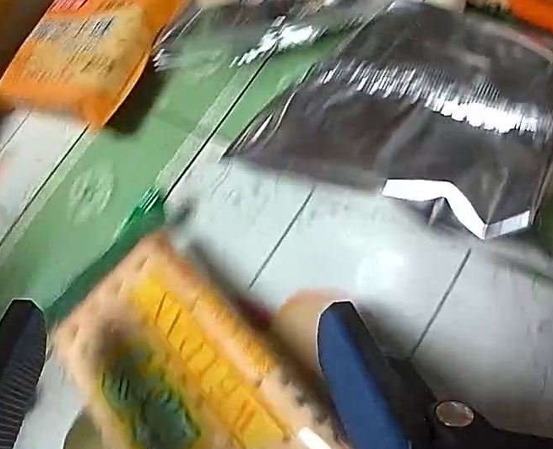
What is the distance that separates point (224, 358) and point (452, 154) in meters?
0.07

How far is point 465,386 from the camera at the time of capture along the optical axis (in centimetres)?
11.5

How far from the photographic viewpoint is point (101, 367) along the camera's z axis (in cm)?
12.9

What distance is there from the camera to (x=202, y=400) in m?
0.12

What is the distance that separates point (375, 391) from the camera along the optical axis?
0.297 feet

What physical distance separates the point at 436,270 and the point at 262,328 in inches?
1.93

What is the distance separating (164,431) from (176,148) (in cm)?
10.1

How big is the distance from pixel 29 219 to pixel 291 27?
0.13 meters

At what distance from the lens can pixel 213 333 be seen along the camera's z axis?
0.398 ft

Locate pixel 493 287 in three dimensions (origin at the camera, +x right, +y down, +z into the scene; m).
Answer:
(0.055, 0.016, 0.122)

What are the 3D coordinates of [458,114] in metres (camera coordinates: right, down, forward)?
(0.044, -0.025, 0.117)

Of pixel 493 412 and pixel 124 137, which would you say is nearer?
pixel 493 412

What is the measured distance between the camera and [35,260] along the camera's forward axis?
182 mm

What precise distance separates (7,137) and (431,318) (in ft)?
0.68

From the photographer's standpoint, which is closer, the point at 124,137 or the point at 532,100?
the point at 532,100

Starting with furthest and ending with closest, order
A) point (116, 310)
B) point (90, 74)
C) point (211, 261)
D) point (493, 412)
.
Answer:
point (90, 74)
point (211, 261)
point (116, 310)
point (493, 412)

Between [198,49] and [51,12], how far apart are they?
0.11 m

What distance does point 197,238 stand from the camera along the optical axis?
0.525 feet

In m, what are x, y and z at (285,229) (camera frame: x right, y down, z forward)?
(0.003, 0.002, 0.150)

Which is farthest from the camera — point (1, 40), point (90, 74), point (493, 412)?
point (1, 40)

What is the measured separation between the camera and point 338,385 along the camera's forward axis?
0.10 meters

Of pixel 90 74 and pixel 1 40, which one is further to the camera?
pixel 1 40

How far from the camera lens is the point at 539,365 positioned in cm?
11.0
